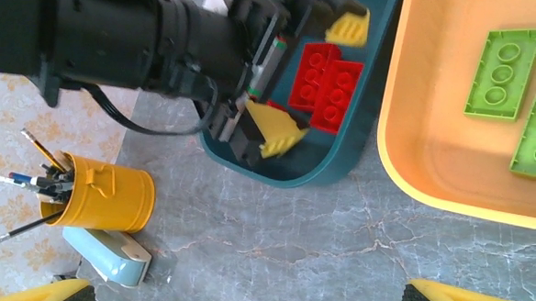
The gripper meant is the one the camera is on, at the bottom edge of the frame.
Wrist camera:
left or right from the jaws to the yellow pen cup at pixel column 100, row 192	left
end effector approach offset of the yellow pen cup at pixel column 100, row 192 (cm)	30
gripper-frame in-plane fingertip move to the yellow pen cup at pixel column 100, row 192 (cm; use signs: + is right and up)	[-18, -15]
